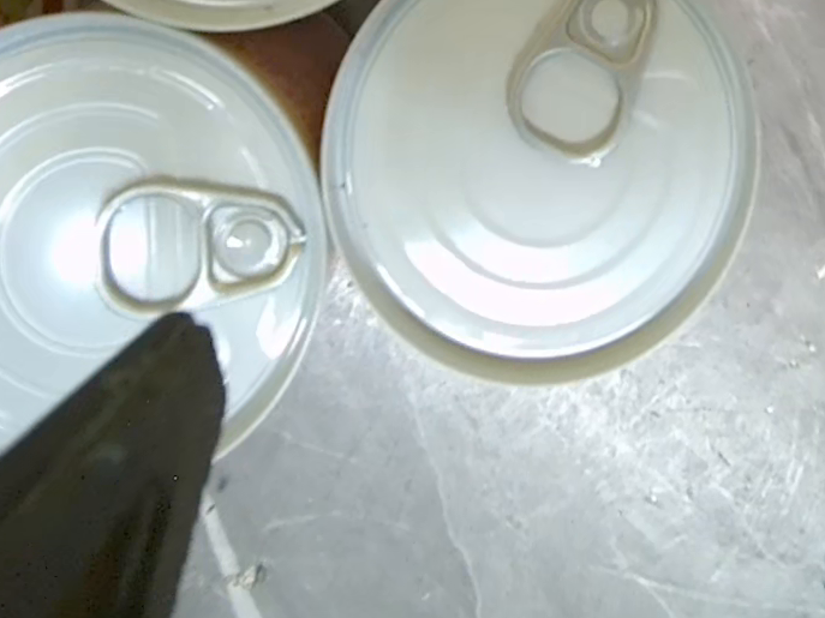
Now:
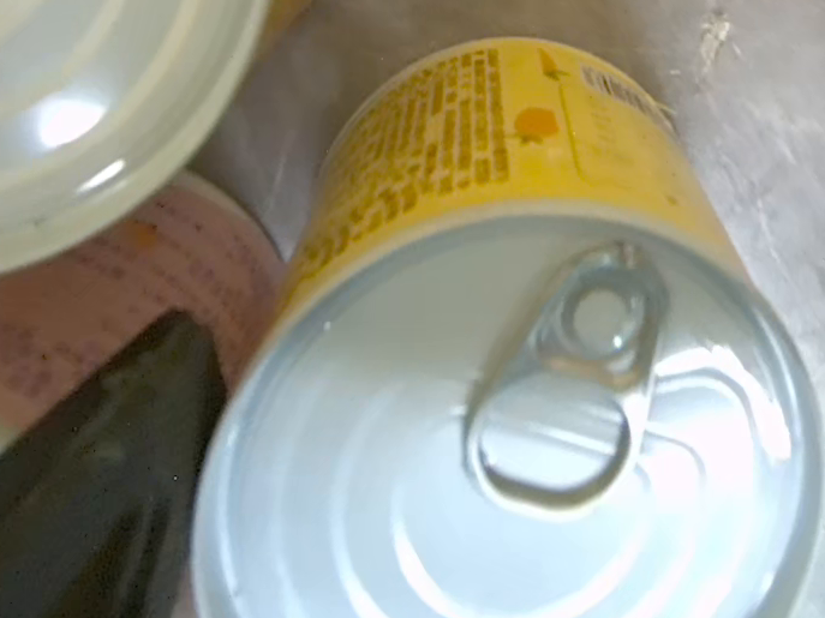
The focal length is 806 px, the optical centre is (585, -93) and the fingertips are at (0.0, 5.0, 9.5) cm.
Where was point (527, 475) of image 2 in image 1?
[551, 130]
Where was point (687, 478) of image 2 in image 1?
[658, 154]
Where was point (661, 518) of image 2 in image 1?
[638, 181]
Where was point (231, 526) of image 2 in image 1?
[349, 132]
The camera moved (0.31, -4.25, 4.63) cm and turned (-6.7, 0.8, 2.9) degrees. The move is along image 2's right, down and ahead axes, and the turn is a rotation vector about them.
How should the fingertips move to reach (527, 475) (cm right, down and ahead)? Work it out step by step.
Match in image 1: (551, 130)
Lens distortion: small
Corrected for the turn = (551, 130) rotated by (6.7, -0.8, -2.9) degrees = (549, 33)
Disparity in y = 33 − 475 = -442 px
Pixels from centre = 33 − (-93) = 126 px
Depth = (focal length × move down − pixels from centre × move ahead) / disparity = (806 × (-4.25) − 126 × 4.63) / (-442) = (-3425.5 − 583.38) / (-442) = -4008.88 / (-442) = 9.1 cm
Right of the camera ≈ -0.7 cm
Down from the camera ≈ 6.0 cm
From the fingertips = (right, down, depth) − fingertips = (-0.7, 6.0, 9.1) − (0.0, 5.0, 9.5) = (-0.7, 1.0, -0.4) cm
Would closing now pinch that exact spot? yes
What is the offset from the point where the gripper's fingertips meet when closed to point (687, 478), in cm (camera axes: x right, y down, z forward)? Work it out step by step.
Match in image 1: (658, 154)
Lens distortion: small
Corrected for the turn = (658, 154) rotated by (6.7, -0.8, -2.9) degrees = (654, 50)
Disparity in y = 50 − 478 = -428 px
Pixels from centre = 50 − (-93) = 143 px
Depth = (focal length × move down − pixels from centre × move ahead) / disparity = (806 × (-4.25) − 143 × 4.63) / (-428) = (-3425.5 − 662.09) / (-428) = -4087.59 / (-428) = 9.6 cm
Right of the camera ≈ 1.2 cm
Down from the camera ≈ 6.4 cm
From the fingertips = (right, down, depth) − fingertips = (1.2, 6.4, 9.6) − (0.0, 5.0, 9.5) = (1.2, 1.4, 0.1) cm
Would closing now pinch that exact spot? maybe
